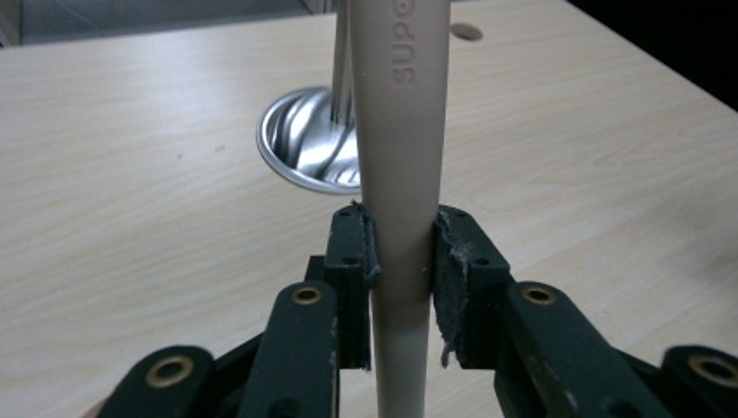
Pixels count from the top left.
If I'm looking through this camera, how far away is the handle? The camera is 9.2 centimetres from the handle.
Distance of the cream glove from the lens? I can't see the cream glove here.
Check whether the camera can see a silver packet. No.
